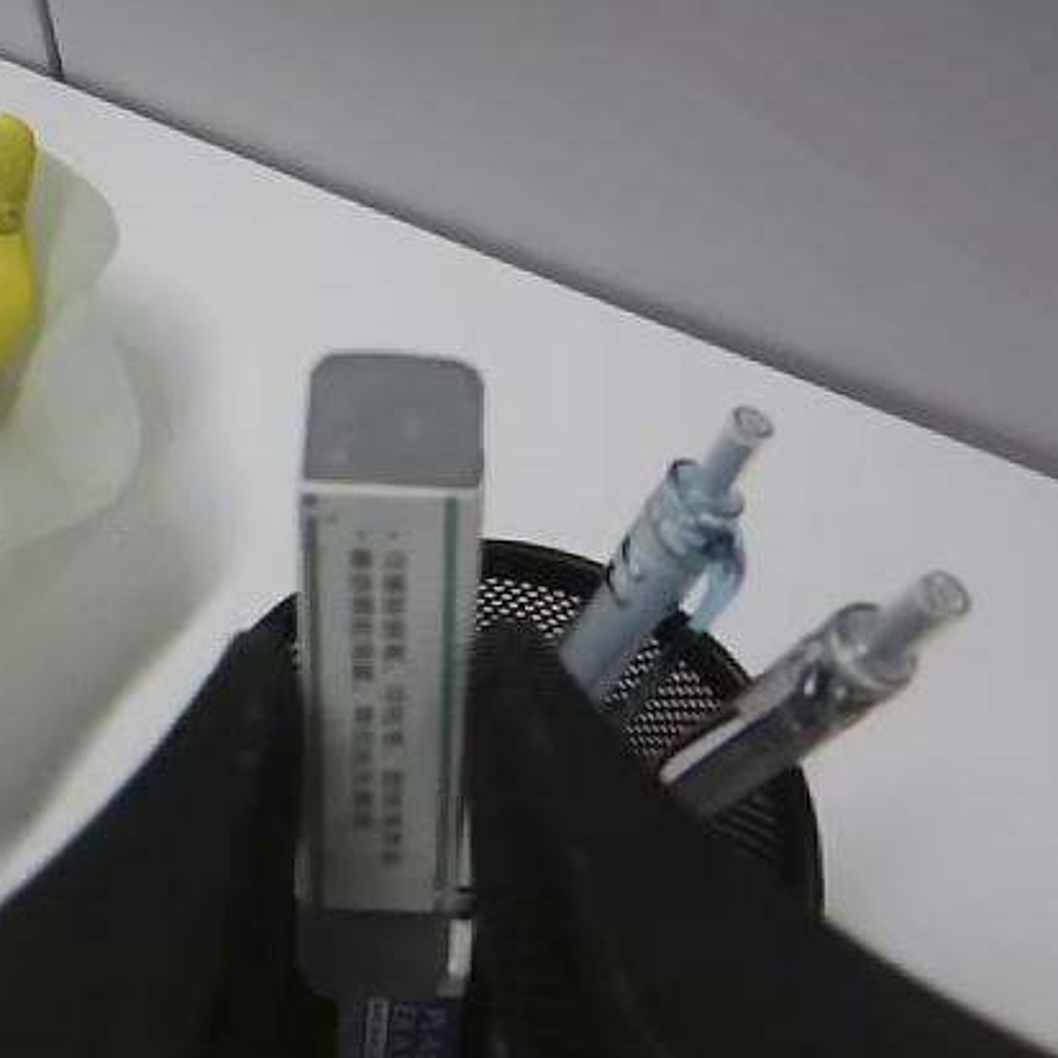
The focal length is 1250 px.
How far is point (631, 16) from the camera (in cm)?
27.7
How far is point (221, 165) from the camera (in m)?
0.37
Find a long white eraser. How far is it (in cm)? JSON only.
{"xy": [388, 513], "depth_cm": 10.6}
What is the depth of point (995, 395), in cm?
30.3
